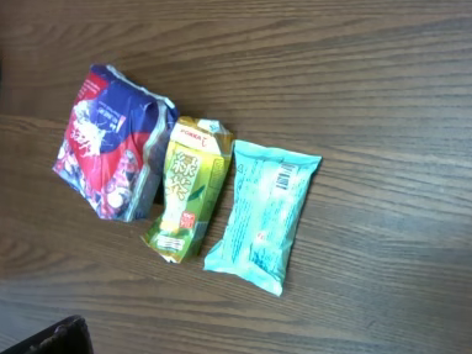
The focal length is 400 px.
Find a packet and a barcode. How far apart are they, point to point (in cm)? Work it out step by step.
Packet: at (249, 255), depth ≈ 37.1 cm
Barcode: at (287, 168), depth ≈ 36.6 cm
Gap across the image ≈ 8.8 cm
Depth gap = 37.1 - 36.6 = 0.5 cm
Distance = √(gap across the image² + depth gap²) = √(8.8² + 0.5²) = 8.8 cm
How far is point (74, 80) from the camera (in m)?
0.497
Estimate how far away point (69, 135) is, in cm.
41.5
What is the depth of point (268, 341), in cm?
38.0
